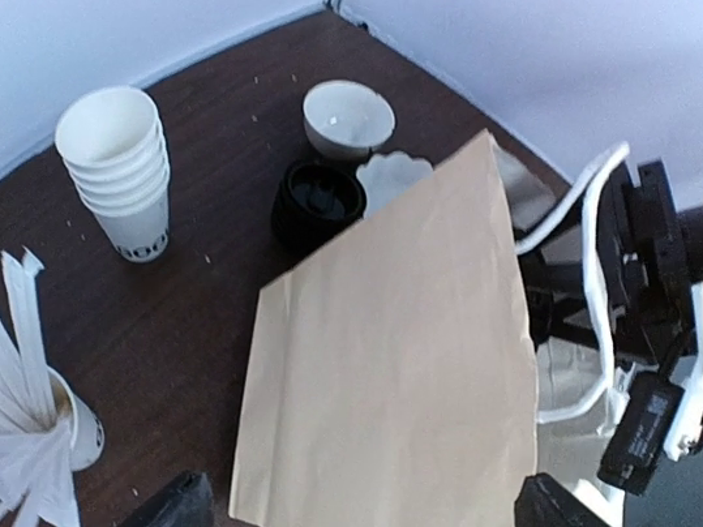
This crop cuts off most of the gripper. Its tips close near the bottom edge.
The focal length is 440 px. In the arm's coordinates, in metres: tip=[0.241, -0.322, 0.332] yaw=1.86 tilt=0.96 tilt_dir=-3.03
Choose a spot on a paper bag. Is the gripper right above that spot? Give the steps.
Paper bag: at (389, 380)
Going straight down, the gripper lands at: (291, 497)
Offset right in the picture ≈ 0.045 m
Offset up in the picture ≈ 0.067 m
Picture right, in the arm's axes = (cos(yaw), sin(yaw)) = (cos(1.86), sin(1.86)) = (-0.285, 0.958)
Picture up, in the arm's axes = (-sin(yaw), cos(yaw)) = (-0.958, -0.285)
Move = offset right × picture right + offset up × picture up = 0.045 × (-0.285, 0.958) + 0.067 × (-0.958, -0.285) = (-0.077, 0.024) m
Goal = tip + move = (0.241, -0.322) + (-0.077, 0.024) = (0.164, -0.298) m
Length of the move = √((-0.077)² + 0.024²) = 0.081 m
Lined up (within 0.02 m)? 0.081 ≥ 0.02, so no
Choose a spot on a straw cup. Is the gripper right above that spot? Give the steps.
Straw cup: at (11, 393)
Going straight down, the gripper lands at: (291, 497)
Offset right in the picture ≈ -0.222 m
Offset up in the picture ≈ 0.043 m
Picture right, in the arm's axes = (cos(yaw), sin(yaw)) = (cos(1.86), sin(1.86)) = (-0.285, 0.958)
Picture up, in the arm's axes = (-sin(yaw), cos(yaw)) = (-0.958, -0.285)
Move = offset right × picture right + offset up × picture up = -0.222 × (-0.285, 0.958) + 0.043 × (-0.958, -0.285) = (0.022, -0.225) m
Goal = tip + move = (0.241, -0.322) + (0.022, -0.225) = (0.263, -0.547) m
Length of the move = √(0.022² + (-0.225)²) = 0.226 m
Lined up (within 0.02 m)? 0.226 ≥ 0.02, so no
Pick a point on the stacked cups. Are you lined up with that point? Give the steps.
Stacked cups: at (119, 170)
Going straight down, the gripper lands at: (291, 497)
Offset right in the picture ≈ -0.156 m
Offset up in the picture ≈ 0.213 m
Picture right, in the arm's axes = (cos(yaw), sin(yaw)) = (cos(1.86), sin(1.86)) = (-0.285, 0.958)
Picture up, in the arm's axes = (-sin(yaw), cos(yaw)) = (-0.958, -0.285)
Move = offset right × picture right + offset up × picture up = -0.156 × (-0.285, 0.958) + 0.213 × (-0.958, -0.285) = (-0.160, -0.210) m
Goal = tip + move = (0.241, -0.322) + (-0.160, -0.210) = (0.081, -0.532) m
Length of the move = √((-0.160)² + (-0.210)²) = 0.264 m
Lined up (within 0.02 m)? 0.264 ≥ 0.02, so no
